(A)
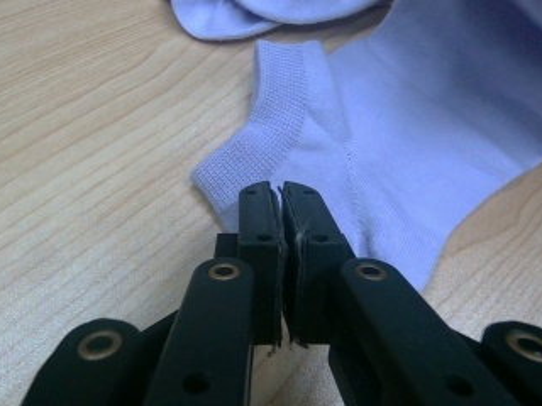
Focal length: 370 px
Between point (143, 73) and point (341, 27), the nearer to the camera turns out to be point (143, 73).
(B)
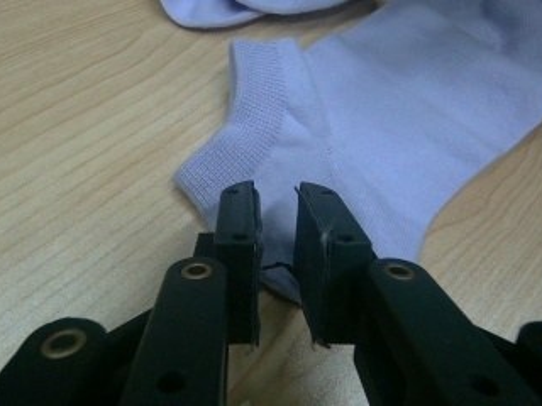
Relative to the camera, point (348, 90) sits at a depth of 0.14 m.
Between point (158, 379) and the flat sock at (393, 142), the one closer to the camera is point (158, 379).
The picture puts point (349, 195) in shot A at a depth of 0.10 m.
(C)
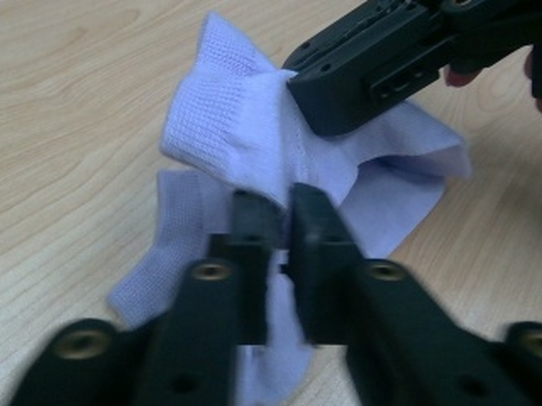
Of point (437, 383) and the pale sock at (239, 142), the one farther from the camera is the pale sock at (239, 142).
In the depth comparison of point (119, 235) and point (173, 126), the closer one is point (173, 126).
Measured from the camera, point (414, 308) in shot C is 0.06 m away.
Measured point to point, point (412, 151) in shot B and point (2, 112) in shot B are 0.14 m apart.
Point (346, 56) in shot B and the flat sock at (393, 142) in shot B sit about 0.04 m from each other.
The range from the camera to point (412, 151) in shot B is 0.13 m.
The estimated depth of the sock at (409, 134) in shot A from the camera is 0.12 m.
